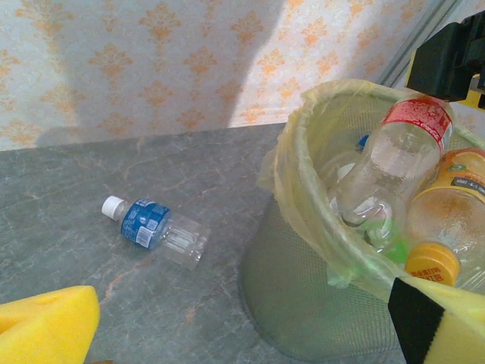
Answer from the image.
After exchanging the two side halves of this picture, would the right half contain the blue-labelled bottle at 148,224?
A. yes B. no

A

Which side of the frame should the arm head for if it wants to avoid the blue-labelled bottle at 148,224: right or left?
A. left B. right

B

